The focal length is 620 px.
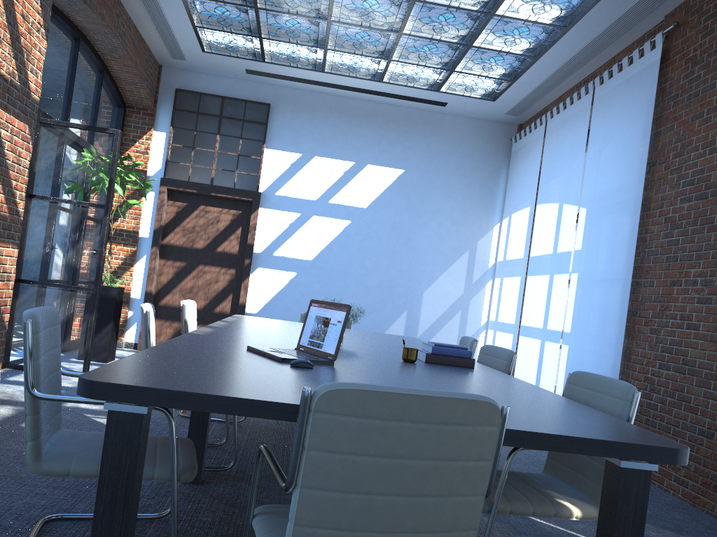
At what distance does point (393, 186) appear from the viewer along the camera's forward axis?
9.05 metres

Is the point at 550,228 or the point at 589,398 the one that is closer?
the point at 589,398

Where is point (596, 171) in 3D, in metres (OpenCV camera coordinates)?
(2.42, -1.24, 6.31)

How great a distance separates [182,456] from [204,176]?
6.83 metres

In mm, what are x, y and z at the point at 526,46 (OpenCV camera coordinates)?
(1778, -2620, 6579)

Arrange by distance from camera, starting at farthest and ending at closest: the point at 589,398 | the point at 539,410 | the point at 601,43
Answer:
the point at 601,43 > the point at 589,398 > the point at 539,410

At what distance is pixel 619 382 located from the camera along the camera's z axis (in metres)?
2.69

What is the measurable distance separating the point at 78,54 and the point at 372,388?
22.4 ft

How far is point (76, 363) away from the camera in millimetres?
6106

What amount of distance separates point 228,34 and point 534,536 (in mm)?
6430

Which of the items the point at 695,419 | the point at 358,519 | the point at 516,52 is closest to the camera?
the point at 358,519

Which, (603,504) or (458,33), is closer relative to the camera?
(603,504)

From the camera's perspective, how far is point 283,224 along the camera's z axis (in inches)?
350

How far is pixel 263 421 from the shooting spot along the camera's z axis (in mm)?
5167

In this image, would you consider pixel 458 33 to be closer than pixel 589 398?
No

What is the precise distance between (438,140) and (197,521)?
288 inches

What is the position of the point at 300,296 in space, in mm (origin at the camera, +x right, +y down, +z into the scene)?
(-831, 52, 8922)

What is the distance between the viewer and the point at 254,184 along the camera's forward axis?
8.81 metres

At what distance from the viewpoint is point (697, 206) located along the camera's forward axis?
4721 millimetres

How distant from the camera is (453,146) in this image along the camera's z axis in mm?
9136

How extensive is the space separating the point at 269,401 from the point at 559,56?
6.22 m

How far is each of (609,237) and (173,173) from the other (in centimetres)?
583

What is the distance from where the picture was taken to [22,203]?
5.03 m
